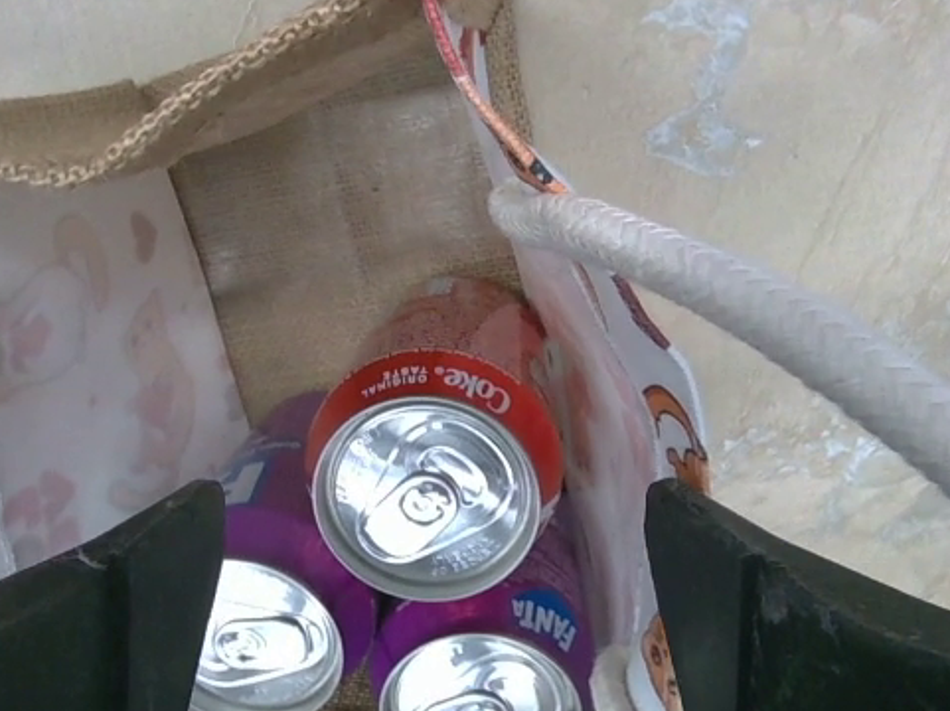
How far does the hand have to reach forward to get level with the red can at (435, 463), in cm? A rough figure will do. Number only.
2
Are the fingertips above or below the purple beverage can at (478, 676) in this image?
above
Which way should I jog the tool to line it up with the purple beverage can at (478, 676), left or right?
right
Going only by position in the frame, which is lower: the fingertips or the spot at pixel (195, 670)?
the spot at pixel (195, 670)
